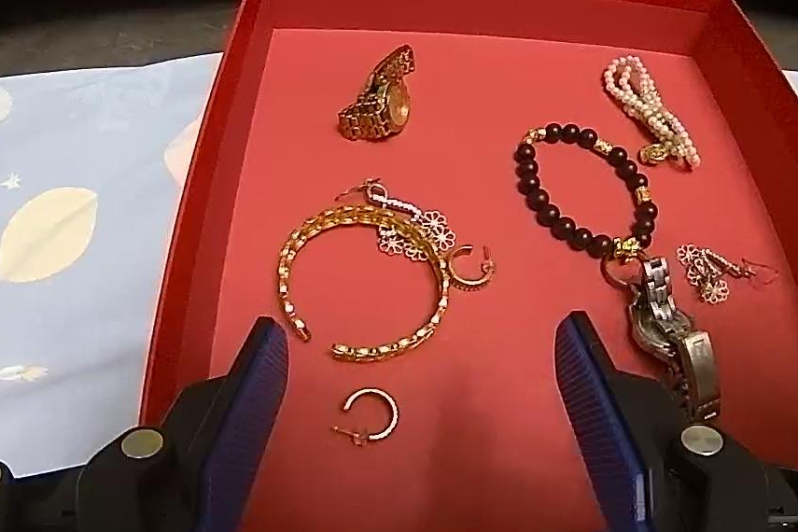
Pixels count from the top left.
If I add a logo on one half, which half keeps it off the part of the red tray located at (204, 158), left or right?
Right.
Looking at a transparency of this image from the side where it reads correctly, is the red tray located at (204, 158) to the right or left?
Left.
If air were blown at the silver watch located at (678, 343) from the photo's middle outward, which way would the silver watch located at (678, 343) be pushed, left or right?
Right.
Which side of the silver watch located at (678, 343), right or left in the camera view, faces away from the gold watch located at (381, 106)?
Right.
